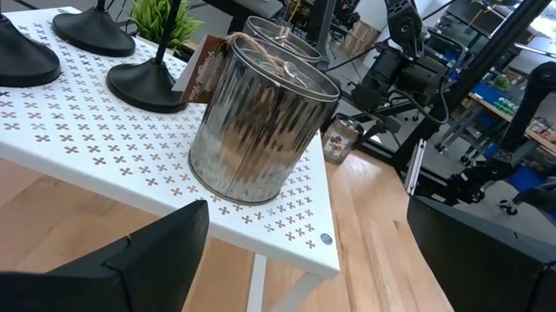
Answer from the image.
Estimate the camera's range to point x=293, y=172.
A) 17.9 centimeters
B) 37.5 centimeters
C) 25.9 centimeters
C
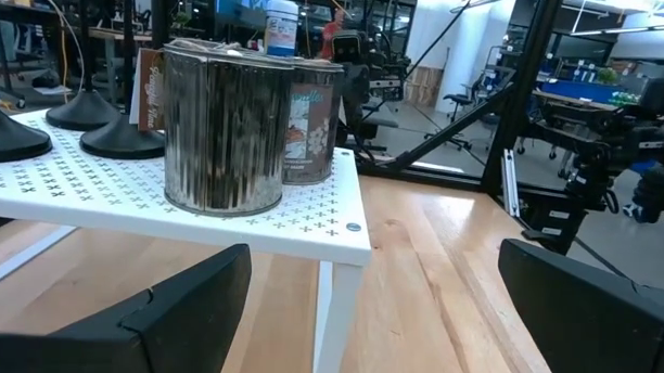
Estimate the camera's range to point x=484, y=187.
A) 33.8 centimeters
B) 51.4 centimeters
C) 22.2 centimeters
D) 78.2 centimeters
D
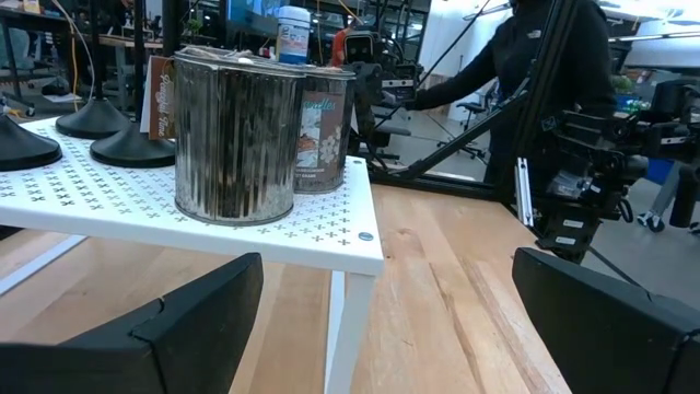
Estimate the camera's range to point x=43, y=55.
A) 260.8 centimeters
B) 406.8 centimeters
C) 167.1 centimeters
B
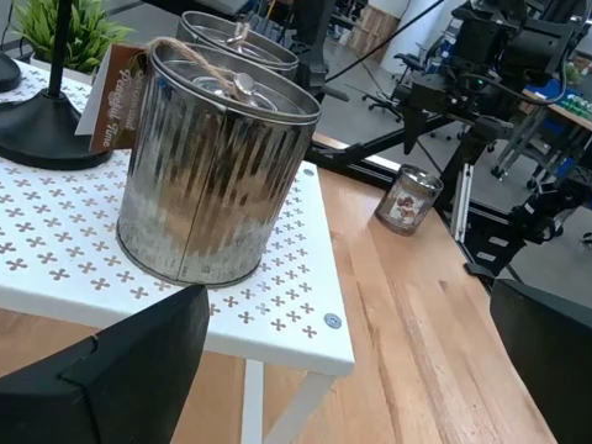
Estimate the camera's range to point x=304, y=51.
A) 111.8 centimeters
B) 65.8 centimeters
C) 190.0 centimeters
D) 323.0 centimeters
B
